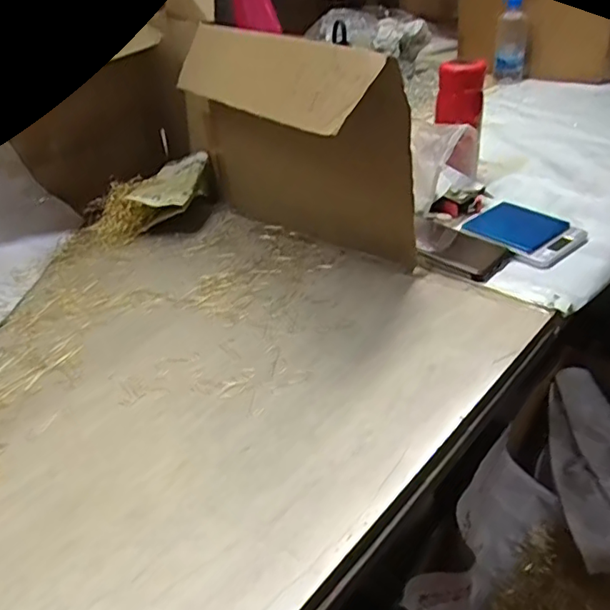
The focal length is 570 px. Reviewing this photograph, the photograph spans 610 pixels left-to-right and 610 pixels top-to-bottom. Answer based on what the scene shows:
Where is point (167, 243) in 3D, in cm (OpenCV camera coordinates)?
(-20.1, -8.9, 82.9)

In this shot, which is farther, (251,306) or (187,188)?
(187,188)

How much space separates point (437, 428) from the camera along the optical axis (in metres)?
0.49

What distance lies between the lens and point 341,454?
0.47 m

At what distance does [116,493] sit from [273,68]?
1.521 ft

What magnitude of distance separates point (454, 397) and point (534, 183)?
1.816 feet

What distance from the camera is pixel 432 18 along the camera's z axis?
2.01m

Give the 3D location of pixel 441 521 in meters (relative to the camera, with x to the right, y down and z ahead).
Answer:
(0.175, 0.278, 0.729)

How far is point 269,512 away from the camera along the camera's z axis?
1.424 feet

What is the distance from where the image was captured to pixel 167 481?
0.47m

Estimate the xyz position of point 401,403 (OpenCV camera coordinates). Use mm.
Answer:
(88, 90, 518)

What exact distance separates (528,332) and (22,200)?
2.442 feet

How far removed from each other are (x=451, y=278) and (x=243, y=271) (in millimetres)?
261

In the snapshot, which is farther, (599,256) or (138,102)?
(138,102)

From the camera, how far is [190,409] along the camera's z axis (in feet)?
1.74

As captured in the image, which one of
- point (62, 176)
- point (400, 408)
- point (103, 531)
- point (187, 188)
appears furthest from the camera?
point (62, 176)

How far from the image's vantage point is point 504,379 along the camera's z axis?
21.48 inches

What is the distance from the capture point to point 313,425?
19.92 inches

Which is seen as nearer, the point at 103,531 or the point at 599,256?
the point at 103,531

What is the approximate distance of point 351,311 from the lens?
2.120 ft

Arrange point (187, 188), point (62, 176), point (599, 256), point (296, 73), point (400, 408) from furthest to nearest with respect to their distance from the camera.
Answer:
point (62, 176) → point (187, 188) → point (599, 256) → point (296, 73) → point (400, 408)

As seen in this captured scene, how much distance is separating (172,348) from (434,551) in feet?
1.34

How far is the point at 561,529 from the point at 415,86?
1.12 m
